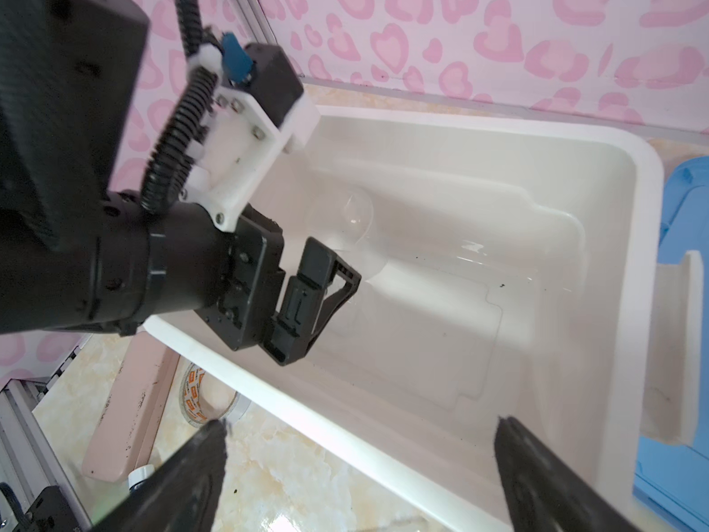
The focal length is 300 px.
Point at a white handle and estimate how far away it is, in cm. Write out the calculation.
Location: (671, 390)
Edge pixels: (667, 443), (685, 254)
Size in pixels = √((685 − 667)² + (443 − 254)²) = 190 px
True size ≈ 9.4 cm
Distance = focal length × true size / size in pixels = 300 × 9.4 / 190 = 14.8 cm
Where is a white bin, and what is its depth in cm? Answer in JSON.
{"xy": [501, 315], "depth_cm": 32.6}
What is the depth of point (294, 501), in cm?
31.0
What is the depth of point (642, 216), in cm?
16.8
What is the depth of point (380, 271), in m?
0.390
